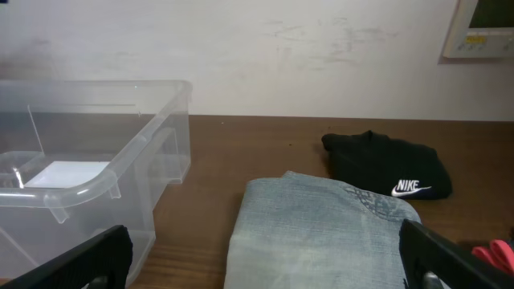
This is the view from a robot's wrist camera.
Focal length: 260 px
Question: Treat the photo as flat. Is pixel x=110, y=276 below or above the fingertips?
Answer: Below

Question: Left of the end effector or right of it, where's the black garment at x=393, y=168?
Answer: right

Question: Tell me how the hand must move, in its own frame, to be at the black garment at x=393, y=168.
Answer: 0.203 m right, then 0.120 m down, then 0.262 m forward

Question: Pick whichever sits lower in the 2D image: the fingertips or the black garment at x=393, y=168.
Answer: The fingertips

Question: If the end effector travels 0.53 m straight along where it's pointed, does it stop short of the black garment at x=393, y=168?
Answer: No

